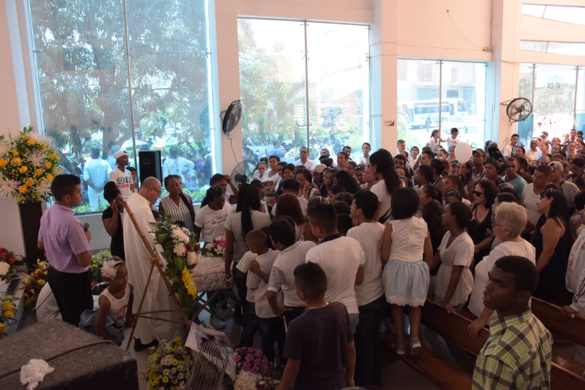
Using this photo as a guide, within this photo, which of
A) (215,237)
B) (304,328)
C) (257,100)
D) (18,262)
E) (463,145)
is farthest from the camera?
(257,100)

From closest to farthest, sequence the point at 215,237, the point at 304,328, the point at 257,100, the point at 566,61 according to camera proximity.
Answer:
1. the point at 304,328
2. the point at 215,237
3. the point at 257,100
4. the point at 566,61

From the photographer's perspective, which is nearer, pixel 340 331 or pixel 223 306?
pixel 340 331

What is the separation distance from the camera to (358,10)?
445 inches

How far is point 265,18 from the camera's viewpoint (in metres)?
10.4

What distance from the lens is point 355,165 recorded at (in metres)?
7.61

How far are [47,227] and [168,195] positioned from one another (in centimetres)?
179

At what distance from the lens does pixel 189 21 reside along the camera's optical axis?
9625 millimetres

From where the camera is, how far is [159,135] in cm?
969

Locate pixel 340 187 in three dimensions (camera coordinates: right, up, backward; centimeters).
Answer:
(54, 8, -488)

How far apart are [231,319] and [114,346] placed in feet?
12.7

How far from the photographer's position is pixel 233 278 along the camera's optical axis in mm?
4215

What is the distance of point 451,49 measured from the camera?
13.1 m

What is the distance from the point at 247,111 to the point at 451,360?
8.12m

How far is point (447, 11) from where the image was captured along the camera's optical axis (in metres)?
12.9

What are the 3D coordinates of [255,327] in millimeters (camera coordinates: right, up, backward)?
(-312, -1112, -3645)

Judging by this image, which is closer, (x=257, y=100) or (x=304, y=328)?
(x=304, y=328)

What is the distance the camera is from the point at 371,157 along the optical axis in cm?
434

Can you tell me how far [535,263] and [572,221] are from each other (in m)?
0.90

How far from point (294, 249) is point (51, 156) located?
184 inches

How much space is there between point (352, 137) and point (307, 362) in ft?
33.9

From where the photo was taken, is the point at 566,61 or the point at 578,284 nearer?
the point at 578,284

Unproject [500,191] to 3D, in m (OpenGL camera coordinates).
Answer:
(2.33, 0.04, -4.87)
